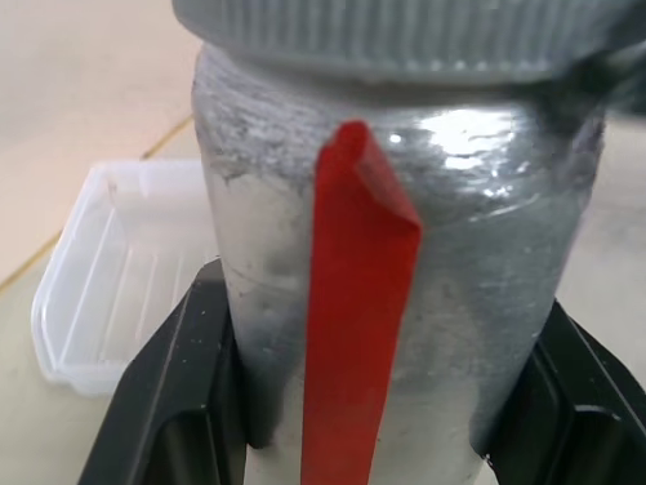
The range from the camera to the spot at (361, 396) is 60 millimetres.
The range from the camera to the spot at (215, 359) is 64 millimetres.
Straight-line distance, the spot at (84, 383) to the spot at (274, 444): 157 millimetres.
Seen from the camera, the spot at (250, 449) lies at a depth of 77 millimetres.
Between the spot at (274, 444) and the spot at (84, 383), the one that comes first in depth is the spot at (274, 444).
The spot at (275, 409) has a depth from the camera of 67 millimetres.
